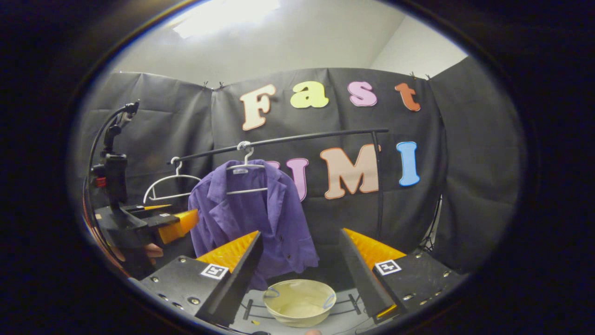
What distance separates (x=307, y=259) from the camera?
604 millimetres

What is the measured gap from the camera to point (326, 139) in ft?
2.81

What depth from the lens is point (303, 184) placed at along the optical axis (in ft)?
2.87

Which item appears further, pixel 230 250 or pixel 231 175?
pixel 231 175

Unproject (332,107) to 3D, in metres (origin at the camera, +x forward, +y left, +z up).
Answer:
(0.870, -0.218, 0.471)

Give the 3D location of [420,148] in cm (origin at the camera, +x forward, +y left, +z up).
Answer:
(74.4, -82.3, 17.5)

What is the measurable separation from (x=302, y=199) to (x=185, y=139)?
856mm

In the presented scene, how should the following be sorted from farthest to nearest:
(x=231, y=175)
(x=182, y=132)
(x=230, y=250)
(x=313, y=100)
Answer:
1. (x=313, y=100)
2. (x=182, y=132)
3. (x=231, y=175)
4. (x=230, y=250)

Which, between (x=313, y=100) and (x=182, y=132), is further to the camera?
(x=313, y=100)

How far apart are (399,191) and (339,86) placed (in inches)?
35.65

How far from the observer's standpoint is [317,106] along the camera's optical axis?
0.89 m

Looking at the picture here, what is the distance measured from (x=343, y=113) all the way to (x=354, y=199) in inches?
24.37

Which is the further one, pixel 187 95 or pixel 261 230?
pixel 187 95

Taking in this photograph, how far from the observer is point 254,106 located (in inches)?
37.04

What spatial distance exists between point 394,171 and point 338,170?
0.37 metres

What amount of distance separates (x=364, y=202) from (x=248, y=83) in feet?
4.37

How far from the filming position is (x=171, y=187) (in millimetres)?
637

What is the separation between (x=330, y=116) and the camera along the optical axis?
86.7 centimetres

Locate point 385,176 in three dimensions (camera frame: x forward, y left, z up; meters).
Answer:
(0.797, -0.530, -0.038)

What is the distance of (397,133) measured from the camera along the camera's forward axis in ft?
2.57

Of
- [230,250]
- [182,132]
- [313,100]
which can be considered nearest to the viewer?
[230,250]

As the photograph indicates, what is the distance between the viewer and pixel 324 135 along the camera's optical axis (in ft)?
1.70

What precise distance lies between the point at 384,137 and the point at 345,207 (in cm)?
55.9
